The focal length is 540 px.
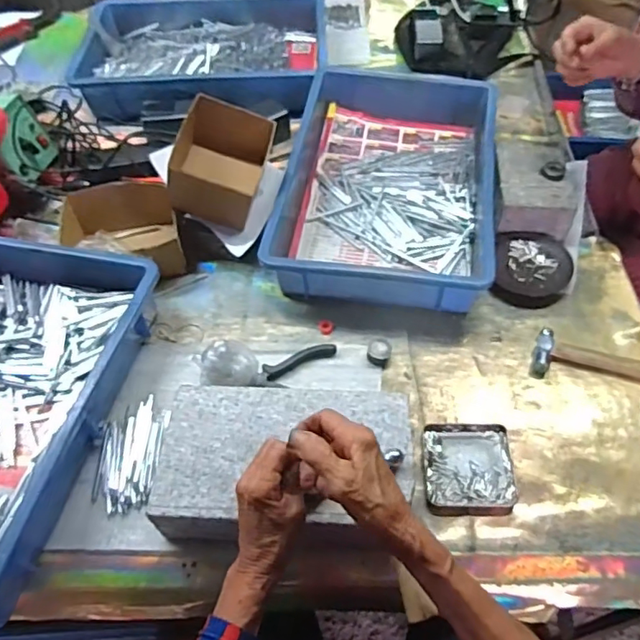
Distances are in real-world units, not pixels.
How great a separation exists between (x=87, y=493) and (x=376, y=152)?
0.670 meters

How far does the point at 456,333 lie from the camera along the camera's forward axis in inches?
27.34

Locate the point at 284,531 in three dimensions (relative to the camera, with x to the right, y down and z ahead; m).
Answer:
(-0.029, 0.173, 0.429)

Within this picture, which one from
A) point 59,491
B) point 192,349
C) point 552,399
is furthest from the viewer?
point 192,349

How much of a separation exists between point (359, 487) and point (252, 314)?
1.300 feet

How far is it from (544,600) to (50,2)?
2.337m

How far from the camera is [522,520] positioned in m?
0.546

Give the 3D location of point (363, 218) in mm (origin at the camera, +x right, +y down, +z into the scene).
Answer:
(66, -147, 817)

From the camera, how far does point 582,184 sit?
2.730 ft

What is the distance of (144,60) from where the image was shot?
1.056 meters

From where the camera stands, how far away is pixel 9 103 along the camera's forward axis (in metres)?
0.836

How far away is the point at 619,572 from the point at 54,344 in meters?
0.690

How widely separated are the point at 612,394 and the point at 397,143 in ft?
1.769

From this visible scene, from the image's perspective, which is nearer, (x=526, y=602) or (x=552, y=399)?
(x=526, y=602)

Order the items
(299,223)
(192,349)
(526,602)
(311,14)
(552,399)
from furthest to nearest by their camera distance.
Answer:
(311,14) > (299,223) > (192,349) > (552,399) > (526,602)

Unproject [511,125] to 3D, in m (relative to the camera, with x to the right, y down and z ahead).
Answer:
(0.338, -0.340, 0.978)

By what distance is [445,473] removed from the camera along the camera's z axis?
0.583 meters

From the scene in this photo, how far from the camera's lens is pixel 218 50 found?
42.62 inches

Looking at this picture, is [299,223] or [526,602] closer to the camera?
[526,602]

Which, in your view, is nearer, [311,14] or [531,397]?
[531,397]

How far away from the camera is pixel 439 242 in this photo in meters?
0.772

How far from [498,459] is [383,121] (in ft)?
2.071

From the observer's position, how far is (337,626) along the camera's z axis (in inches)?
38.37
